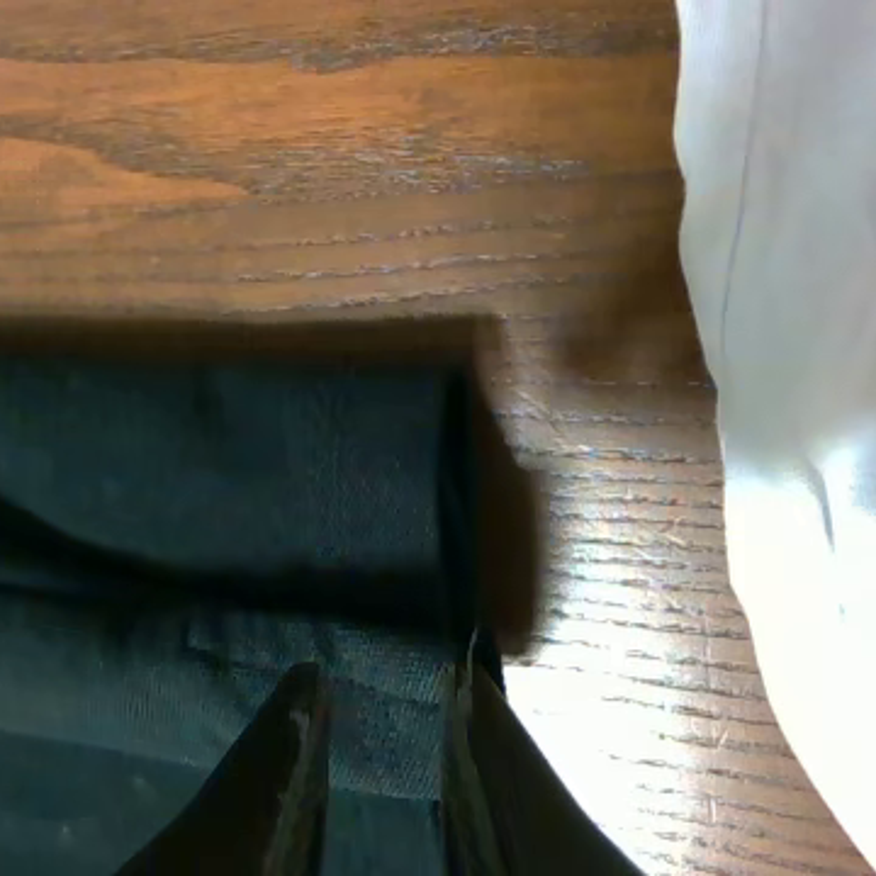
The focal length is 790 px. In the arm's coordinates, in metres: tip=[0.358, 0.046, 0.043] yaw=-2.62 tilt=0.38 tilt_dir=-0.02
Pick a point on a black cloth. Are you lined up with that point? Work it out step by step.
Black cloth: at (54, 536)
Going straight down, the gripper lands at: (475, 572)
Gap right in the image: about -0.092 m
Gap up in the image: about -0.005 m, after correcting for the viewing angle (in raw pixels, the point is above the landing spot)
Image right, in the arm's axes = (cos(yaw), sin(yaw)) = (cos(-2.62), sin(-2.62)) = (-0.867, -0.498)
Image up, in the arm's axes = (-sin(yaw), cos(yaw)) = (0.498, -0.867)
Move = gap right * image right + gap up * image up = -0.092 * (-0.867, -0.498) + (-0.005) * (0.498, -0.867) = (0.077, 0.050) m
Goal = tip + move = (0.358, 0.046) + (0.077, 0.050) = (0.435, 0.096) m
Length of the move = sqrt(0.077^2 + 0.050^2) = 0.092 m
Lined up (within 0.02 m)? 0.092 >= 0.02, so no
